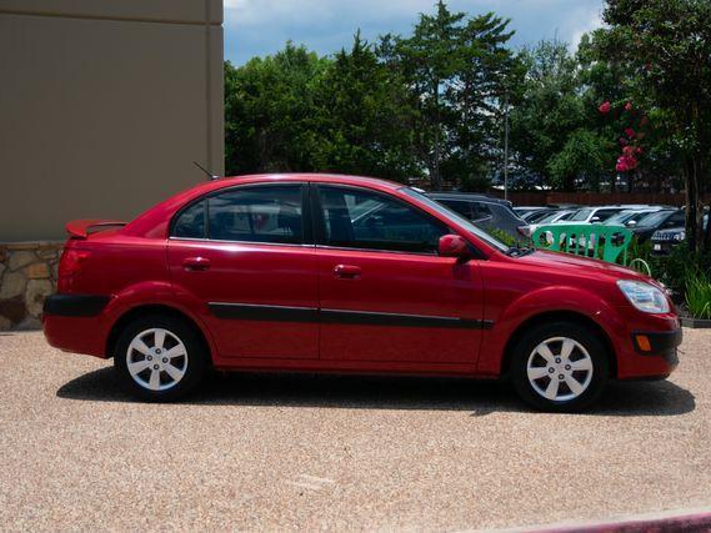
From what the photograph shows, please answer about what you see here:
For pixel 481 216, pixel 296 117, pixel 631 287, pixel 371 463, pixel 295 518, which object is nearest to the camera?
pixel 295 518

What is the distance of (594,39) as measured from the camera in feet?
38.7

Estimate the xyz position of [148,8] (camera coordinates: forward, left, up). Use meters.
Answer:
(9.43, 2.45, 3.05)

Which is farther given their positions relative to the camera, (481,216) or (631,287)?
(481,216)

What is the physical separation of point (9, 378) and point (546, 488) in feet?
15.0

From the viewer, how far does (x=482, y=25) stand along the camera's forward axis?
53.3 meters

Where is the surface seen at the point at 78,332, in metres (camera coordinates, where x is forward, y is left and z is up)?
(5.88, 2.04, -0.49)

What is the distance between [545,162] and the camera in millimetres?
55907

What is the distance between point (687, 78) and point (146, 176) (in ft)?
23.1

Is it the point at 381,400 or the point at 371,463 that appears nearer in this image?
the point at 371,463

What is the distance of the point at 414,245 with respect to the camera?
5720mm

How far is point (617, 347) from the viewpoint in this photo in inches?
217

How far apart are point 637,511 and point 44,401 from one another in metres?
4.23

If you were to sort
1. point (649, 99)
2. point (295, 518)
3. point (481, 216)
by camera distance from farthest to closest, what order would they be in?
1. point (481, 216)
2. point (649, 99)
3. point (295, 518)

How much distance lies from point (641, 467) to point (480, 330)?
1476 mm

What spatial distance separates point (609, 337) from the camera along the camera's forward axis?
5531 millimetres

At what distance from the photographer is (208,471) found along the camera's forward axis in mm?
4428

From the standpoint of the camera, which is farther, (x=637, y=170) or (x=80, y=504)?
(x=637, y=170)

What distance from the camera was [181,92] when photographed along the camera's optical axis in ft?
31.3

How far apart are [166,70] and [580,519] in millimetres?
7541

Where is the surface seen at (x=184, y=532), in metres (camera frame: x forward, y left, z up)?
(3.66, 0.78, -1.22)

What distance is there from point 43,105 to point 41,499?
6331 millimetres

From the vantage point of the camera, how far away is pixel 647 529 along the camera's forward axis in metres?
3.65
